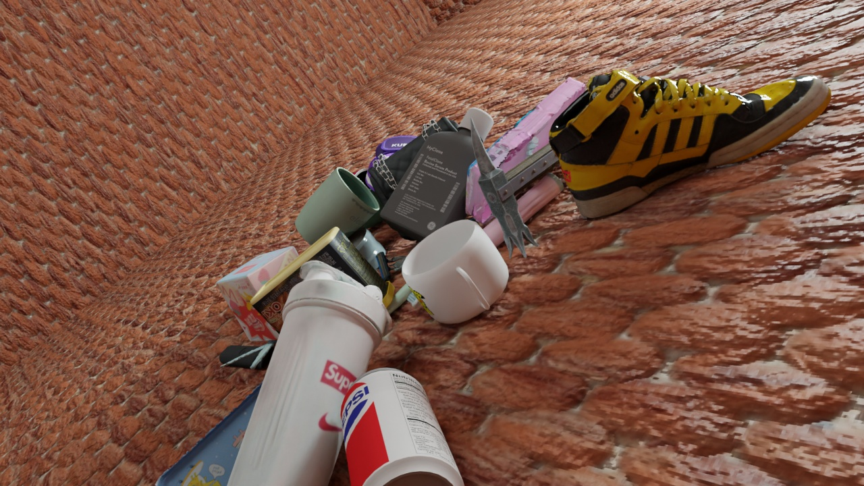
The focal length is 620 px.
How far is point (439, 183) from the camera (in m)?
0.72
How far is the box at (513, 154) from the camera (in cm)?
74.9
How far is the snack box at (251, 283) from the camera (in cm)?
80.1
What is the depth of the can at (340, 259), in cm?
71.2
